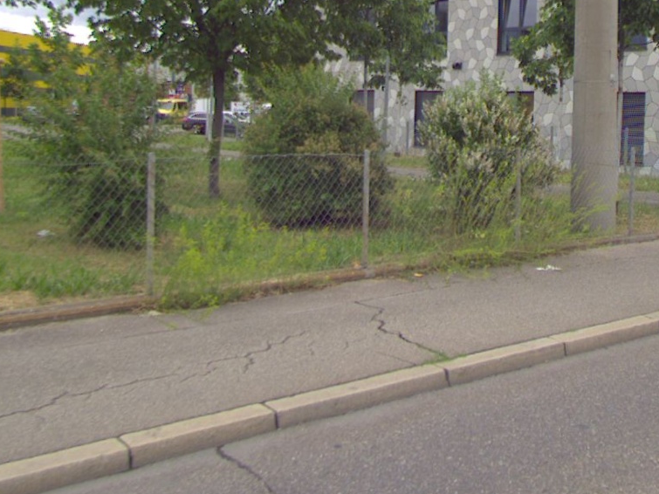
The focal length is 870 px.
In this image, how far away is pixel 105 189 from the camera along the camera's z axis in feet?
28.3

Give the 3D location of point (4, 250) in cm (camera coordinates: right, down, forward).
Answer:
(-317, 1, 882)

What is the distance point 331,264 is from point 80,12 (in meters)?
8.32

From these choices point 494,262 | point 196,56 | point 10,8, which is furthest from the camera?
point 196,56

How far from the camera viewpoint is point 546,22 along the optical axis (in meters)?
13.1

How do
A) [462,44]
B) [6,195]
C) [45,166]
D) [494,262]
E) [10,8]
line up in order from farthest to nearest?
[462,44]
[6,195]
[10,8]
[45,166]
[494,262]

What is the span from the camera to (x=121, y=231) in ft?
28.8

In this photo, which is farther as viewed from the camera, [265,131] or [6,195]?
[6,195]

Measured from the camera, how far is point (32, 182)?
28.2ft

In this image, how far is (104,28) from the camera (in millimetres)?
14439

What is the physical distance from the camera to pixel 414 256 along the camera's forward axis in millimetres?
8834

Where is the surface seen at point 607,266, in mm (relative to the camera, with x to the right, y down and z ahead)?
(2674, 186, 8286)

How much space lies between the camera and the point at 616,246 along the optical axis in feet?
31.0

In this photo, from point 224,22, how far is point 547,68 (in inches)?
406

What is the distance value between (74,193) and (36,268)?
3.02ft

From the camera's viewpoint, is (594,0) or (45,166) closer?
(45,166)

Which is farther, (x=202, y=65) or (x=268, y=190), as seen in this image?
(x=202, y=65)

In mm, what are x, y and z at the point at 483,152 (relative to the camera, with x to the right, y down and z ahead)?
(1781, -1048, 9904)

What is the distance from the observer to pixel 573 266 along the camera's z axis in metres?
8.17

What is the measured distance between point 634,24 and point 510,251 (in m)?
5.77

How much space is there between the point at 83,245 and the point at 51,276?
55.5 inches

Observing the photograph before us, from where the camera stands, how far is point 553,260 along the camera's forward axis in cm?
856

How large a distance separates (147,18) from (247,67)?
6.26ft
